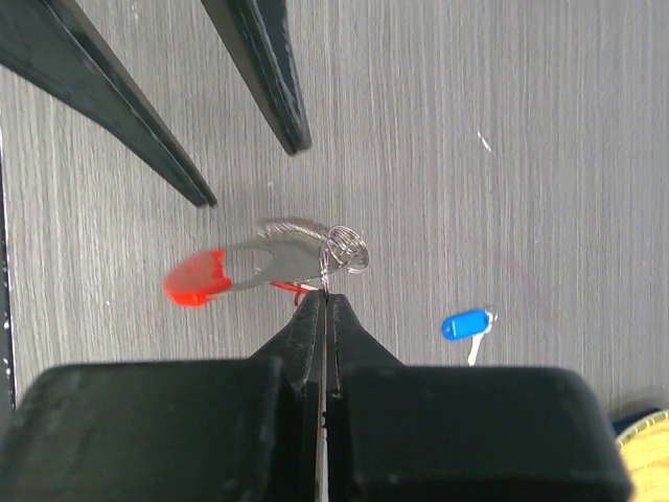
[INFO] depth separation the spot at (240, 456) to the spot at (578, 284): 389 millimeters
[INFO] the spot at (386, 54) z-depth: 341 millimeters
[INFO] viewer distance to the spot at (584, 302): 425 millimeters
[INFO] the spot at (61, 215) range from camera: 272 millimeters
